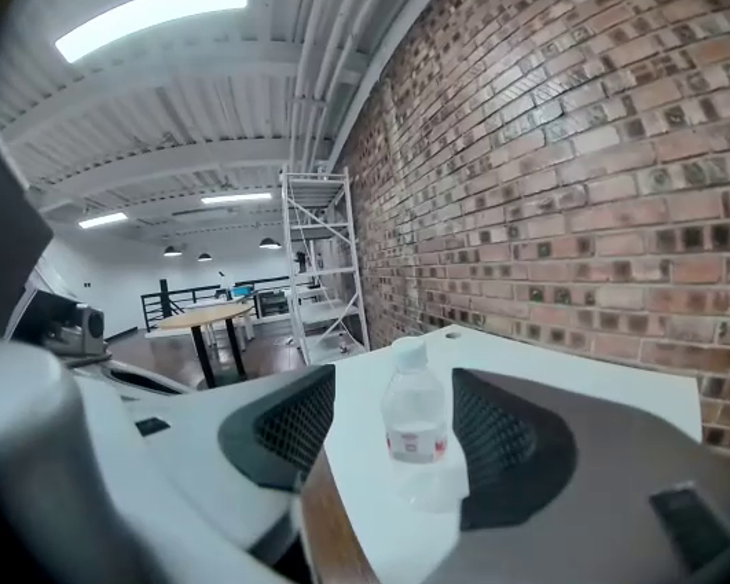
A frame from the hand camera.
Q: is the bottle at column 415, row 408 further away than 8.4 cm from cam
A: yes
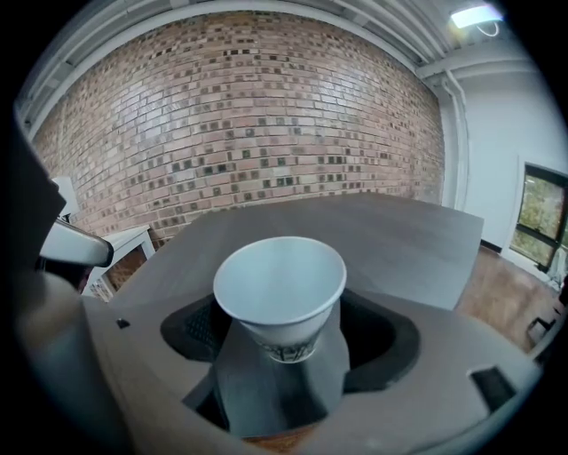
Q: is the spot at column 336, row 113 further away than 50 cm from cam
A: yes
